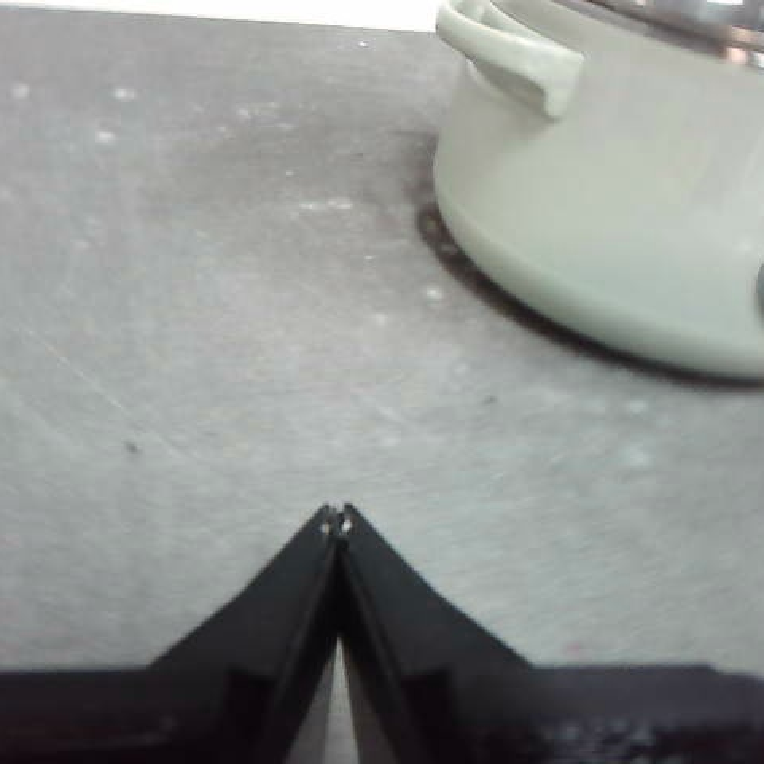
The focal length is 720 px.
Which way is the pot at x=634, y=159 from the gripper, left or right? Reply in plain English.

Right, that's it.

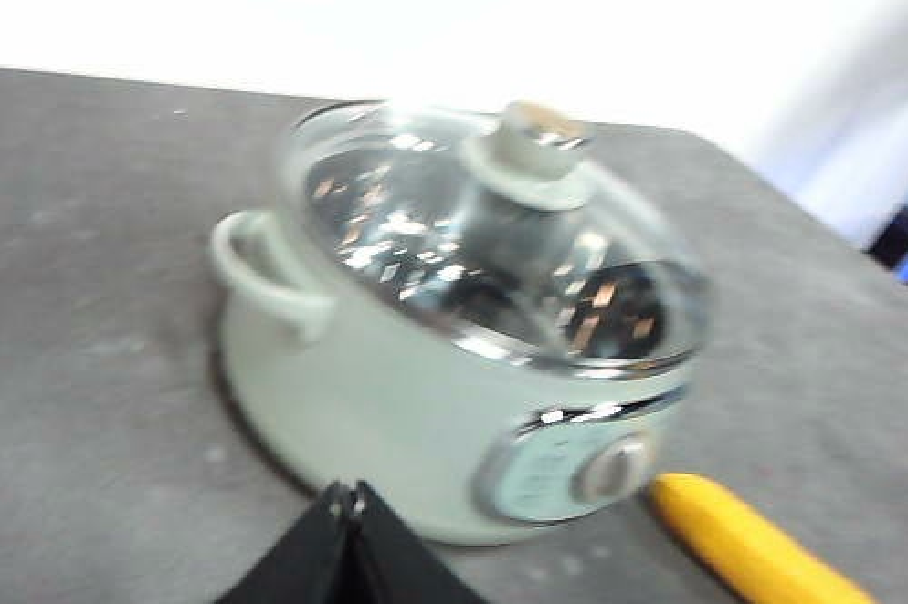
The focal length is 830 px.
Which way is the pot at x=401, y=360 from the gripper, left or right? Reply in plain English.

Right, that's it.

